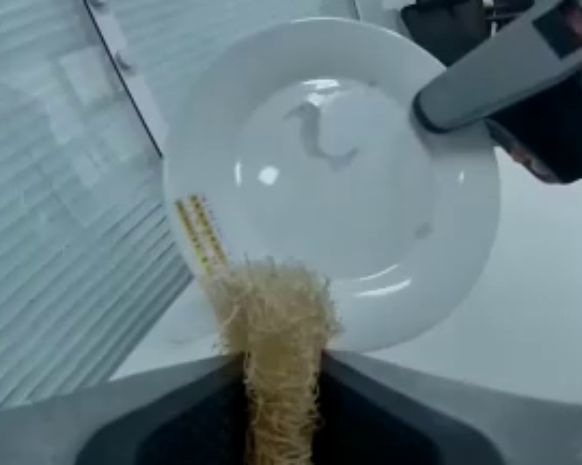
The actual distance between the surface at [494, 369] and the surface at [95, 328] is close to 0.475 metres.
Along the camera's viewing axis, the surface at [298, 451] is 0.092 metres out.
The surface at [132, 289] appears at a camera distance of 0.459 metres.
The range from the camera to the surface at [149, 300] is 0.484 metres.
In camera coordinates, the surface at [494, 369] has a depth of 0.256 metres.
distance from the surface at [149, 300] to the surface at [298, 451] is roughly 0.452 metres
